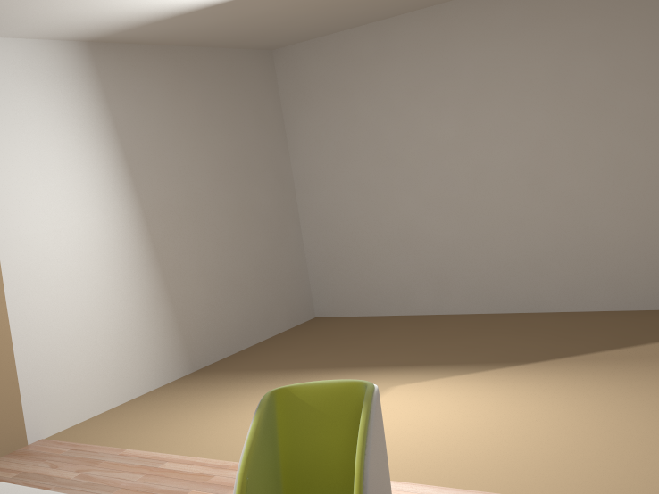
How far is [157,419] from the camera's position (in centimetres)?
518

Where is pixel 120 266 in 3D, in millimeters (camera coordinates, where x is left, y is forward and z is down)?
(1529, 5736, 142)

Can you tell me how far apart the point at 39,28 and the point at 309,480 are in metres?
3.74

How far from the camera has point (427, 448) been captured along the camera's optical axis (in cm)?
404

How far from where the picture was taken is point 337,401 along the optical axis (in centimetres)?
240

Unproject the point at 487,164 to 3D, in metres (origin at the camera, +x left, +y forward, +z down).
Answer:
(-1.30, 6.54, -0.69)

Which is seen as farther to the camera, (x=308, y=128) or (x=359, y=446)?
(x=308, y=128)

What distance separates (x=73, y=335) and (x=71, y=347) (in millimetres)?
77

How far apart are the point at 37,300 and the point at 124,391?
1.00 metres

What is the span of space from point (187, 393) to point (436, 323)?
7.20ft

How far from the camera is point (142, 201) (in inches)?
234

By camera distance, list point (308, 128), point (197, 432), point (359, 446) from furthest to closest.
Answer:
point (308, 128), point (197, 432), point (359, 446)

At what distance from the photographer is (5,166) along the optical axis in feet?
16.3

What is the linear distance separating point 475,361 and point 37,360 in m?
2.87

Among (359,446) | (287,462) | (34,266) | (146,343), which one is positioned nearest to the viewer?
(359,446)

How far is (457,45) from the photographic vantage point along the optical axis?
21.2 ft

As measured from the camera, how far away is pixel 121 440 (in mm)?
4869

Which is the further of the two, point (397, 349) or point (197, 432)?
point (397, 349)

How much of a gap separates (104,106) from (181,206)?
41.8 inches

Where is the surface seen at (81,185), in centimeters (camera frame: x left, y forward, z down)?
(176, 546, -43)

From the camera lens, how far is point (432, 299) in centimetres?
704

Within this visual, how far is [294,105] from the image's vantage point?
24.4 ft

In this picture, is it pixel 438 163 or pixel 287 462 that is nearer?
pixel 287 462
